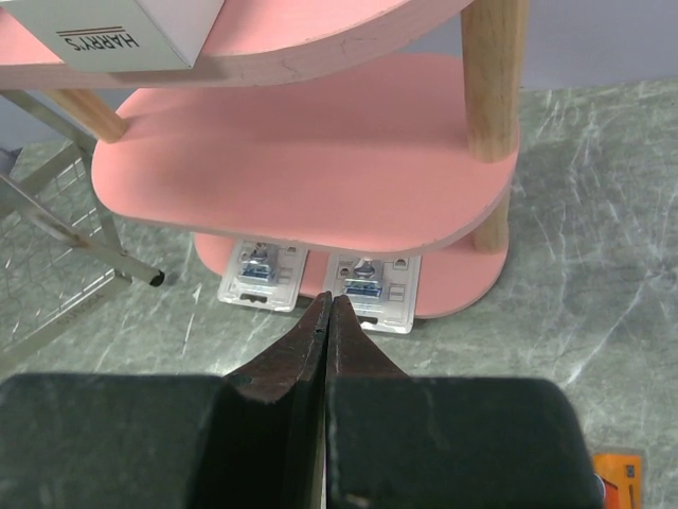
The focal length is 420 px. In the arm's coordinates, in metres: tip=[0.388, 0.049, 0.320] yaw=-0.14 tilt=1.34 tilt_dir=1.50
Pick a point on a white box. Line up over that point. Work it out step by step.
White box: pixel (97, 36)
Spot straight below the gripper: (435, 400)
Error right in the picture ≈ -0.058 m
Error up in the picture ≈ 0.075 m
Picture right, in the arm's axes = (cos(yaw), sin(yaw)) = (cos(-0.14), sin(-0.14)) = (0.990, -0.140)
Picture up, in the arm's axes = (-sin(yaw), cos(yaw)) = (0.140, 0.990)
Move = error right × picture right + error up × picture up = -0.058 × (0.990, -0.140) + 0.075 × (0.140, 0.990) = (-0.047, 0.082) m
New position = tip + move = (0.388, 0.049) + (-0.047, 0.082) = (0.341, 0.131) m
Distance to move = √((-0.047)² + 0.082²) = 0.095 m
Already lined up (within 0.02 m)? 0.095 ≥ 0.02, so no
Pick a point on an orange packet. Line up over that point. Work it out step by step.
Orange packet: pixel (618, 471)
Spot straight below the gripper: (435, 400)
Error right in the picture ≈ 0.143 m
Error up in the picture ≈ -0.062 m
Picture right, in the arm's axes = (cos(yaw), sin(yaw)) = (cos(-0.14), sin(-0.14)) = (0.990, -0.140)
Picture up, in the arm's axes = (-sin(yaw), cos(yaw)) = (0.140, 0.990)
Move = error right × picture right + error up × picture up = 0.143 × (0.990, -0.140) + (-0.062) × (0.140, 0.990) = (0.133, -0.081) m
New position = tip + move = (0.388, 0.049) + (0.133, -0.081) = (0.521, -0.032) m
Distance to move = √(0.133² + (-0.081)²) = 0.156 m
Already lined up (within 0.02 m)? 0.156 ≥ 0.02, so no
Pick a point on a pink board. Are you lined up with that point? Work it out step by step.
Pink board: pixel (352, 161)
Spot straight below the gripper: (435, 400)
Error right in the picture ≈ -0.026 m
Error up in the picture ≈ 0.151 m
Picture right, in the arm's axes = (cos(yaw), sin(yaw)) = (cos(-0.14), sin(-0.14)) = (0.990, -0.140)
Picture up, in the arm's axes = (-sin(yaw), cos(yaw)) = (0.140, 0.990)
Move = error right × picture right + error up × picture up = -0.026 × (0.990, -0.140) + 0.151 × (0.140, 0.990) = (-0.005, 0.153) m
New position = tip + move = (0.388, 0.049) + (-0.005, 0.153) = (0.383, 0.202) m
Distance to move = √((-0.005)² + 0.153²) = 0.153 m
Lined up (within 0.02 m)? 0.153 ≥ 0.02, so no
